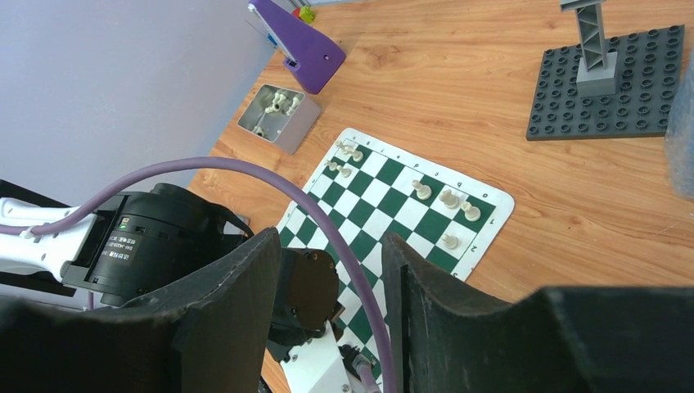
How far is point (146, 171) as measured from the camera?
21.7cm

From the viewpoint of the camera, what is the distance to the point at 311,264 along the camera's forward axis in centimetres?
23.7

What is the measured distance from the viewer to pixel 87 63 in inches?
29.36

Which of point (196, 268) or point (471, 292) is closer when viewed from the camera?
point (471, 292)

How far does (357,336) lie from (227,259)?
0.36 m

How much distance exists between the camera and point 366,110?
0.62 m

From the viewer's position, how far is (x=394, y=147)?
0.54 m

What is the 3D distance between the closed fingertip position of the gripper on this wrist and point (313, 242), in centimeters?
40.9

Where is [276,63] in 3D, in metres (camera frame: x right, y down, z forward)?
(-0.178, -0.346, 0.927)

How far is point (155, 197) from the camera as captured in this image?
232mm

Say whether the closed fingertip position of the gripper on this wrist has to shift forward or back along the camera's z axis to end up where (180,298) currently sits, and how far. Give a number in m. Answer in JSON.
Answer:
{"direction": "back", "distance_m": 0.071}

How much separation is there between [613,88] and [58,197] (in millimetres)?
1025

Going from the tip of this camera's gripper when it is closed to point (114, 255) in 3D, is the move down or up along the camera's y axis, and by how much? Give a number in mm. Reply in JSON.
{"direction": "down", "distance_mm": 20}

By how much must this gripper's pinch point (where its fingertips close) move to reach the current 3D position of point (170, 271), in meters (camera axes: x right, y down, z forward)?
(-0.105, 0.031, 0.074)

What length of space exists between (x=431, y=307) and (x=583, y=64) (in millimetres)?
414

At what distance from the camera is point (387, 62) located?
640mm

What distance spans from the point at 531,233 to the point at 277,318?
279 mm

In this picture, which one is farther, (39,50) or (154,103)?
(154,103)

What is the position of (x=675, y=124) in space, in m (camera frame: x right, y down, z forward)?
(0.267, -0.056, 0.280)

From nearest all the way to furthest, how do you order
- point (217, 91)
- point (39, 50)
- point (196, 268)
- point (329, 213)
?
point (196, 268), point (329, 213), point (39, 50), point (217, 91)

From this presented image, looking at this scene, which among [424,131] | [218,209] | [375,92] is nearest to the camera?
[218,209]

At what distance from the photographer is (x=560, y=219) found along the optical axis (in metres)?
0.35

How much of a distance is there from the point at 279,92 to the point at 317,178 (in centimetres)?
28.7

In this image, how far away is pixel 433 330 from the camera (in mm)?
62

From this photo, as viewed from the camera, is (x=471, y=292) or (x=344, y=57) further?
(x=344, y=57)

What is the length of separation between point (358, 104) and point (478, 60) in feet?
0.71

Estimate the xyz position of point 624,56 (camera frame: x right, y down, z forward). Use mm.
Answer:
(305, -149, 377)
